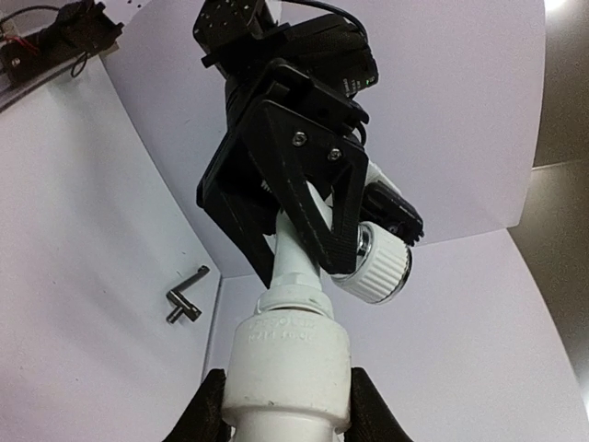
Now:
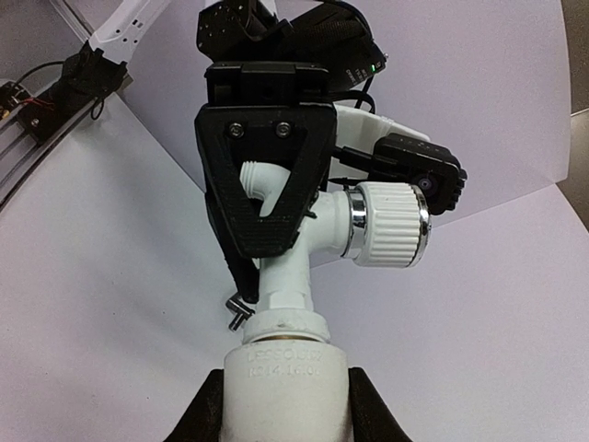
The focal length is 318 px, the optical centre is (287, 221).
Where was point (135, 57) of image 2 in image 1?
[130, 23]
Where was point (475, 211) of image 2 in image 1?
[424, 244]
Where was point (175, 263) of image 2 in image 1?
[122, 243]
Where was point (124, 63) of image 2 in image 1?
[121, 26]
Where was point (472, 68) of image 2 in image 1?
[449, 107]
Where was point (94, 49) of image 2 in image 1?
[96, 2]
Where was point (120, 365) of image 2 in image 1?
[52, 338]
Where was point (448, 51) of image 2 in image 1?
[431, 86]
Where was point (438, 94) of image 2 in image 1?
[412, 125]
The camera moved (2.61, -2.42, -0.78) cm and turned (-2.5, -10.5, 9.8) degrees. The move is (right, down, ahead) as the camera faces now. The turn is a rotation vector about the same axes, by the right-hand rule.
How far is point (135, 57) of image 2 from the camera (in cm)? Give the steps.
Match in image 1: (130, 23)
Lens distortion: too large to triangulate
Depth by eye ≈ 54.8 cm
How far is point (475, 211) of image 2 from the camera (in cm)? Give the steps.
Match in image 1: (424, 244)
Lens distortion: too large to triangulate
Depth by eye ≈ 81.2 cm
